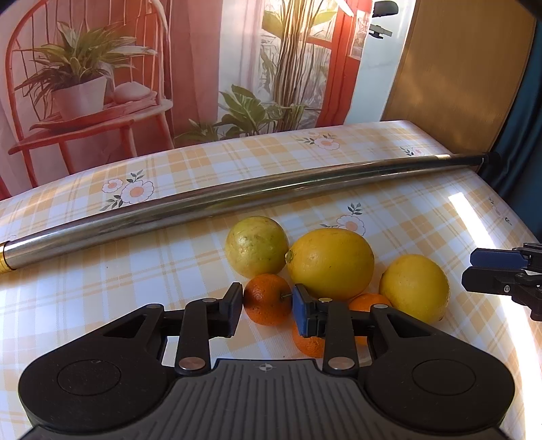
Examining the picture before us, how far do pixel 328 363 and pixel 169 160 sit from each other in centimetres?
29.8

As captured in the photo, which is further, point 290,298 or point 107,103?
point 107,103

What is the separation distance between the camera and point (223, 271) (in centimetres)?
19.7

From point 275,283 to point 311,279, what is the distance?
0.95 inches

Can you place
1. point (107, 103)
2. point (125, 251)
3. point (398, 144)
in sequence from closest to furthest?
point (125, 251) < point (398, 144) < point (107, 103)

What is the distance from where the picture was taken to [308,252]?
161 mm

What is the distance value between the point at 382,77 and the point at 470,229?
0.906 m

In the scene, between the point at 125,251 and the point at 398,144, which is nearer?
the point at 125,251

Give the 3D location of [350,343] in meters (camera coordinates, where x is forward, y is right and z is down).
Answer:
(0.070, 0.026, 0.035)

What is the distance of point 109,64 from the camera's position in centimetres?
37.4

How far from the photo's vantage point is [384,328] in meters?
0.076

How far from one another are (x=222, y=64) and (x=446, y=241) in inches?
21.83

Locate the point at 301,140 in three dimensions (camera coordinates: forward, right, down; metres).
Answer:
(0.356, 0.051, -0.129)

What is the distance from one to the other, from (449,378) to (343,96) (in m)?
0.738

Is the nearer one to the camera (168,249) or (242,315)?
(242,315)

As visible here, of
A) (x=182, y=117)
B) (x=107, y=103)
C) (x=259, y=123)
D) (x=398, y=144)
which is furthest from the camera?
(x=259, y=123)

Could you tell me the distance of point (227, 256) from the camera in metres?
0.185

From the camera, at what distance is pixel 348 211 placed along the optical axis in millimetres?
260

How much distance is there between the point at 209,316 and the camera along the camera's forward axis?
100 mm

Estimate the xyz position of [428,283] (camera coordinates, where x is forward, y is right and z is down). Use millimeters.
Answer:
(149, 114, 39)

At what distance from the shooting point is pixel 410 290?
0.151 m

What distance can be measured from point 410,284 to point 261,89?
1.878ft

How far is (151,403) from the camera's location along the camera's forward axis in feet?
0.139
